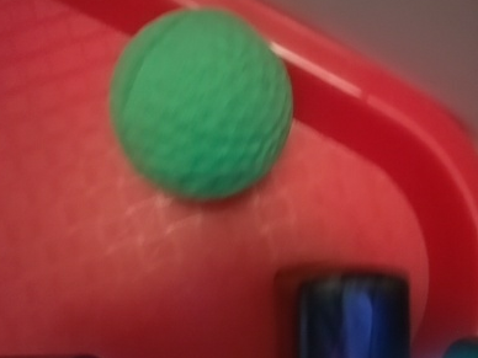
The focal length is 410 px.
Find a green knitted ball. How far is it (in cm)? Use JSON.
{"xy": [201, 99], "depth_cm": 7.4}
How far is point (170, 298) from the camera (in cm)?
11.2
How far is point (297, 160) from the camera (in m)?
0.116
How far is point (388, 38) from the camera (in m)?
0.090
